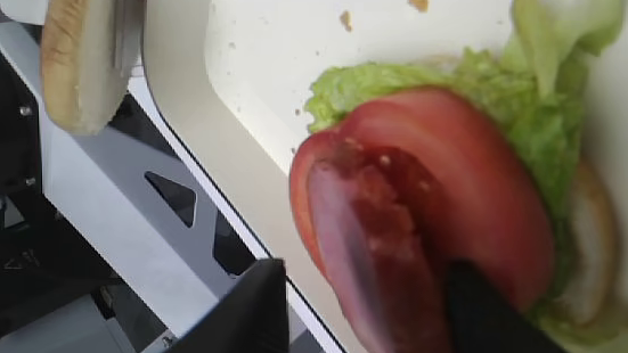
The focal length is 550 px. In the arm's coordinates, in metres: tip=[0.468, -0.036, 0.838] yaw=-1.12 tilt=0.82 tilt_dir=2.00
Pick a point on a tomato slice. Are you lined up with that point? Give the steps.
Tomato slice: pixel (478, 178)
Spot straight below the gripper: (519, 215)
Error right in the image ≈ 0.011 m (as if seen from straight overhead; perspective puts the point's pixel left of the landing spot)
Error up in the image ≈ 0.027 m
Image right, in the arm's axes = (cos(yaw), sin(yaw)) = (cos(-1.12), sin(-1.12)) = (0.436, -0.900)
Image up, in the arm's axes = (-sin(yaw), cos(yaw)) = (0.900, 0.436)
Move = error right · image right + error up · image up = 0.011 · (0.436, -0.900) + 0.027 · (0.900, 0.436) = (0.029, 0.002) m
Target = tip + move = (0.468, -0.036) + (0.029, 0.002) = (0.497, -0.034) m
Distance to move = √(0.029² + 0.002²) = 0.029 m
Lined up (within 0.02 m)? 0.029 ≥ 0.02, so no
